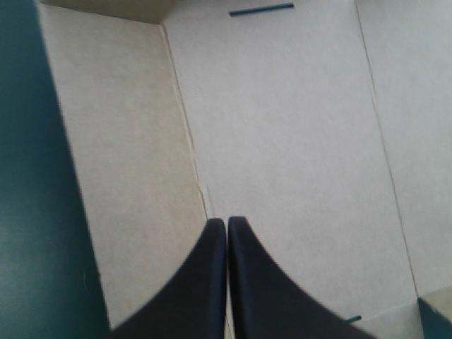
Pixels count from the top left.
Query: Left of the end effector or right of it, where's the teal-green cover near <51, 292>?
Result: left
Query: What's the z-distance of the teal-green cover near <51, 292> from the camera? (in metres)
Result: 0.262
